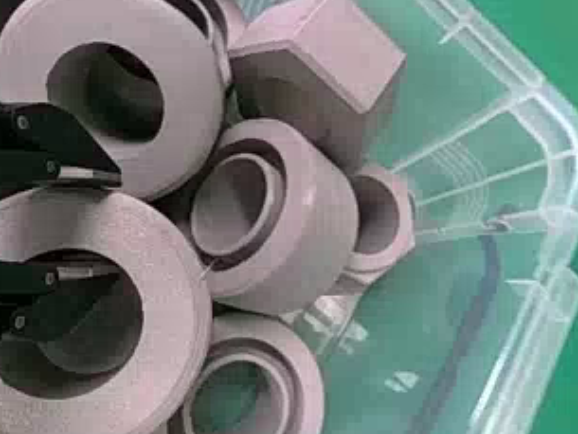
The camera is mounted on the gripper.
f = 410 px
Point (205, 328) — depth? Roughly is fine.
Looks like 15 centimeters.

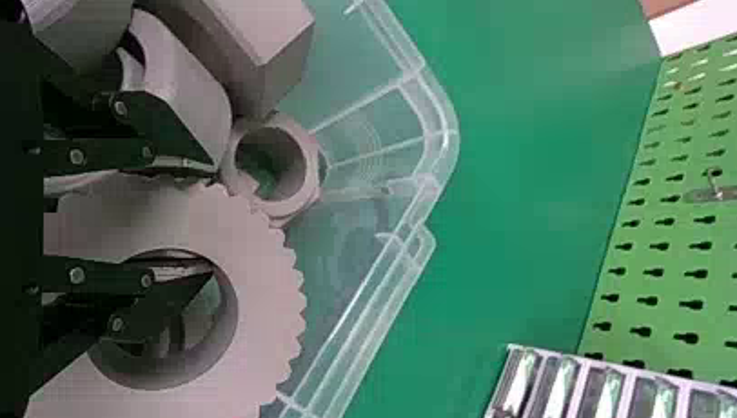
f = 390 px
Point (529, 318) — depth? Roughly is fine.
Looks like 48 centimeters.

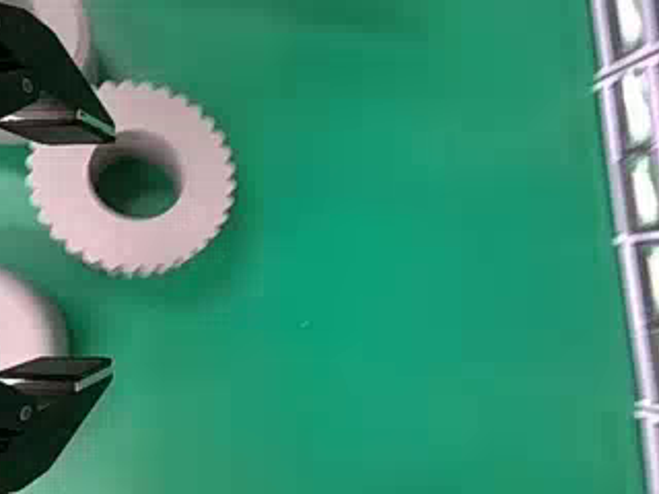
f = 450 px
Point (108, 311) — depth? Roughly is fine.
Looks like 27 centimeters.

